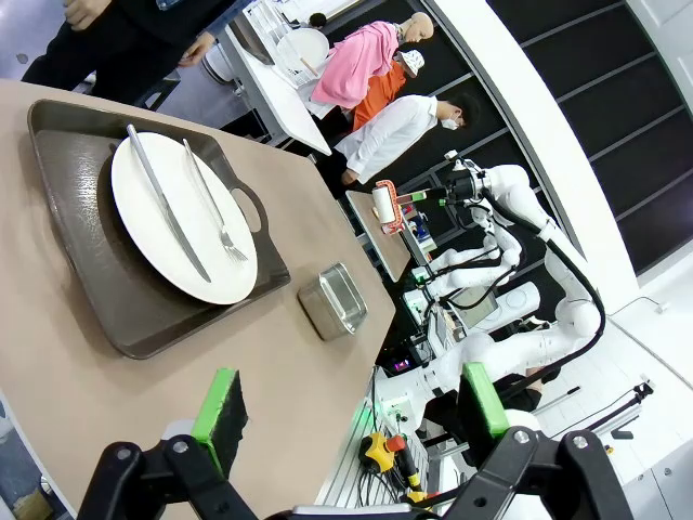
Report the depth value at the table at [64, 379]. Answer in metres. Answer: Maybe 0.240 metres.
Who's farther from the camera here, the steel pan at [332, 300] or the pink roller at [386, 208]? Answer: I think the pink roller.
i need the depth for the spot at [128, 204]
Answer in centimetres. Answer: It's 37.6 centimetres away.
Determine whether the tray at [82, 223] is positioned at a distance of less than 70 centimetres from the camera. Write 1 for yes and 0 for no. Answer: 1
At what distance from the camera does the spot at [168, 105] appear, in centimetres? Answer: 222.6 centimetres, roughly.
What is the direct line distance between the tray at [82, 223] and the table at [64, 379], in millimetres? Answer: Straight line: 159 millimetres.
